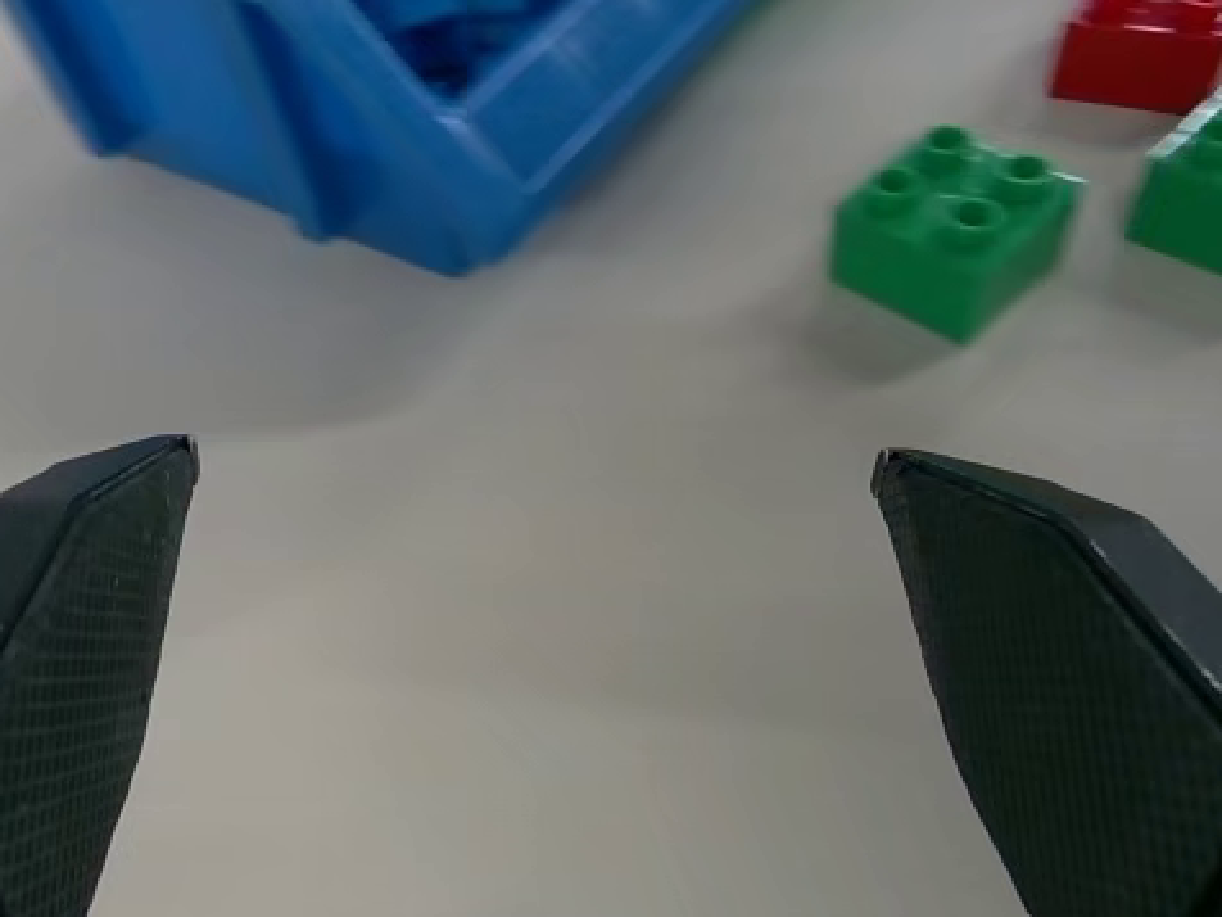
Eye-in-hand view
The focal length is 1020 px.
[request] Looking at the picture, what's the actual width of the green block at (956, 229)?
[reply] 3.8 centimeters
[request] Now determine: the red block at (1153, 32) or the green block at (956, 229), which is farther from the camera?
[reply] The red block
